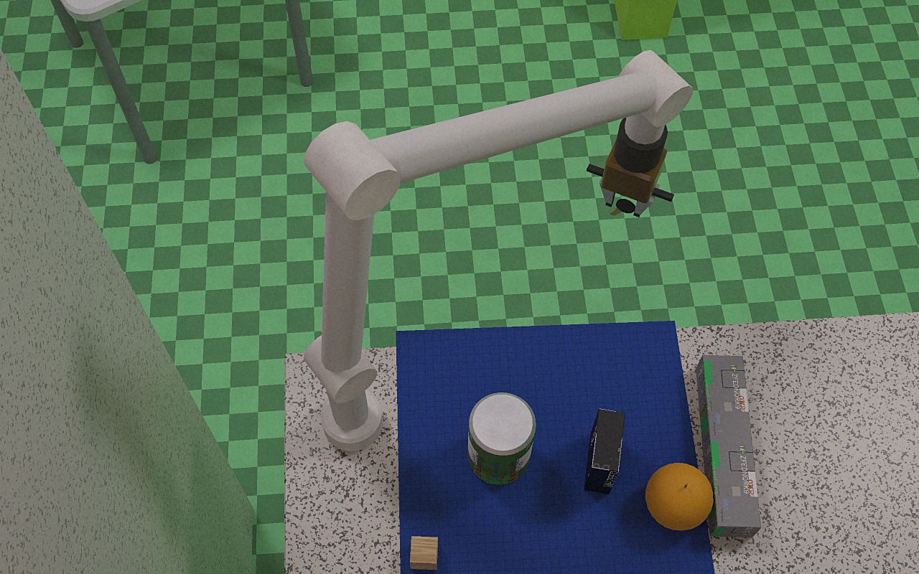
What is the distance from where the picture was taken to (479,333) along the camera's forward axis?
1.345m

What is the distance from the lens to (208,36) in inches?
95.23

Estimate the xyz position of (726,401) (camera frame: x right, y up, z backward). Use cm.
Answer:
(31.7, -13.6, -126.0)

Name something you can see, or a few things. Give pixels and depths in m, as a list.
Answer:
- key (623, 206): 1.318 m

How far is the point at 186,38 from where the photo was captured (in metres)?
2.415

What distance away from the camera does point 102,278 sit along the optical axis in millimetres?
1065

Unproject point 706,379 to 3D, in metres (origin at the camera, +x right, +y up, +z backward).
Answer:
(0.296, -0.111, -1.273)

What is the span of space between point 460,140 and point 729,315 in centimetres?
130.1

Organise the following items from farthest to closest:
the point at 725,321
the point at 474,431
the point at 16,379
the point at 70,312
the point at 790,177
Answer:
1. the point at 790,177
2. the point at 725,321
3. the point at 474,431
4. the point at 70,312
5. the point at 16,379

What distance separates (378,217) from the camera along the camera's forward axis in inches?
86.25

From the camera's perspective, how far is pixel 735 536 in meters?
1.220

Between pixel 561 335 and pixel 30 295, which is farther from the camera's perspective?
pixel 561 335

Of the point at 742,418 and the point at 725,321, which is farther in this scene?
the point at 725,321

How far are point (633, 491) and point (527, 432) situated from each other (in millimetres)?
174

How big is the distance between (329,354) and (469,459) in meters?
0.256

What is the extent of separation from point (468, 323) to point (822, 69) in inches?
40.24

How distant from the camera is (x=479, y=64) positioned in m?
2.385

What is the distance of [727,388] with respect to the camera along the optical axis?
4.159 feet
